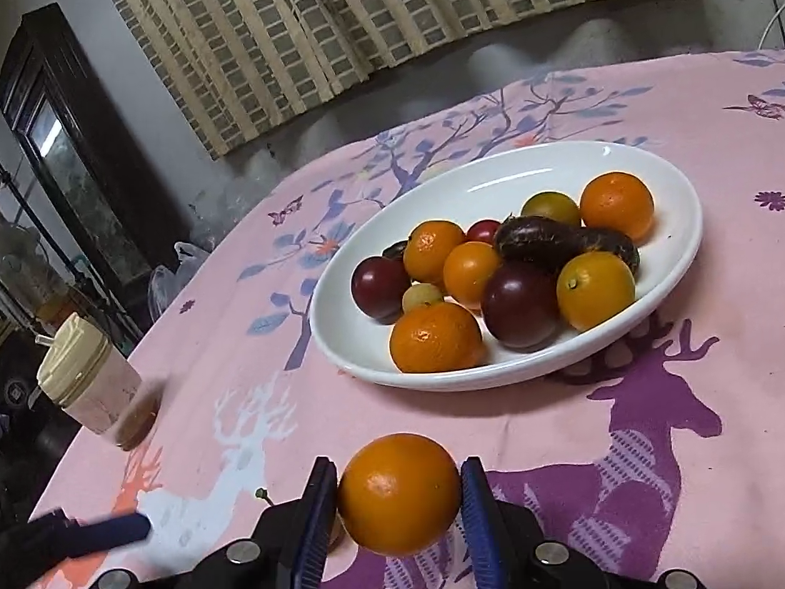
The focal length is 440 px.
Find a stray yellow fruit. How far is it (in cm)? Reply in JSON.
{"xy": [596, 283], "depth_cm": 16.7}
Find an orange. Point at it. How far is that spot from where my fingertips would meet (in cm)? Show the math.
Where the fingertips would meet: at (402, 480), depth ≈ 12.9 cm
Orange: at (398, 496), depth ≈ 10.9 cm
Forward = object depth - fingertip depth = 10.9 - 12.9 = -2.0 cm
Right of the fingertips ≈ -0.1 cm
Down from the fingertips ≈ -0.1 cm
Total distance = √(forward² + right² + down²) = √((-2.0)² + (-0.1)² + (-0.1)²) = 2.0 cm
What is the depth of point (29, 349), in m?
2.893
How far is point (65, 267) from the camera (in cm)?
170.8
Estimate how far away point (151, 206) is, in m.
1.399
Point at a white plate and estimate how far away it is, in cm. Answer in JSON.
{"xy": [493, 186], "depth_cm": 33.7}
